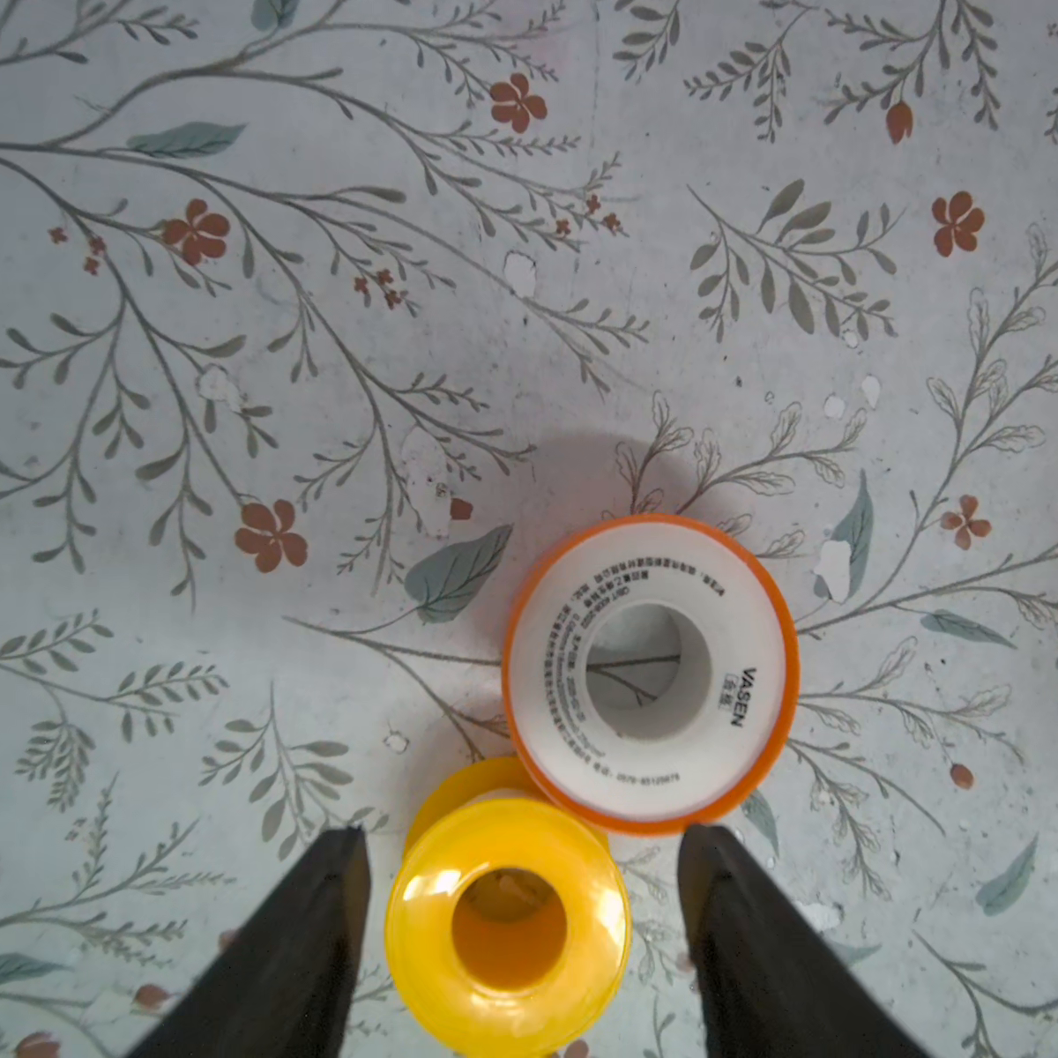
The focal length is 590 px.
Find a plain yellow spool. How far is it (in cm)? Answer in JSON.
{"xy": [506, 949], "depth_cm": 14.7}
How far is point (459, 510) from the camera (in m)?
0.158
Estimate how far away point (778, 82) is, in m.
0.160
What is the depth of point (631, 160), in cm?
15.8
